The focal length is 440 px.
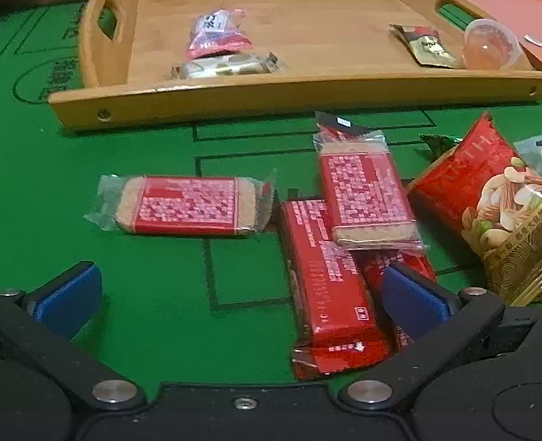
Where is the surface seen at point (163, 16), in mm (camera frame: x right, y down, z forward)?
(-98, -185, 357)

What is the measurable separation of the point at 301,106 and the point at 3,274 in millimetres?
192

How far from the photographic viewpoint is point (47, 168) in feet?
0.714

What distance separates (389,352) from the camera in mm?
150

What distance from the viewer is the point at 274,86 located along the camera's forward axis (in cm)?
24.4

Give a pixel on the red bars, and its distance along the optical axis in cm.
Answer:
(326,276), 16.2 cm

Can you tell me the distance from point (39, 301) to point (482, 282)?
17.5 cm

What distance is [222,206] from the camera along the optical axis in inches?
7.81

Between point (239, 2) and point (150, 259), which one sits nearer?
point (150, 259)

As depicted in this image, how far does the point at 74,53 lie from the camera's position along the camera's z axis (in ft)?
1.053

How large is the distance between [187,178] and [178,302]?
68 millimetres

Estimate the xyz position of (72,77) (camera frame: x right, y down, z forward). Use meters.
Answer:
(-0.150, -0.105, 0.292)

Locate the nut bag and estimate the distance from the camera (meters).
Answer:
(510, 212), 0.156 meters

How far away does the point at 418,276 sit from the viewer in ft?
0.414

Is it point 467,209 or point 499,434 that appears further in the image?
point 467,209

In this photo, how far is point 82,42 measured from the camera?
248 millimetres

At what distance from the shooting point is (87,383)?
64mm

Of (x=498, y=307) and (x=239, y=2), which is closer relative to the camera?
(x=498, y=307)

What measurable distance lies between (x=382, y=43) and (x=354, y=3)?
10.5 centimetres
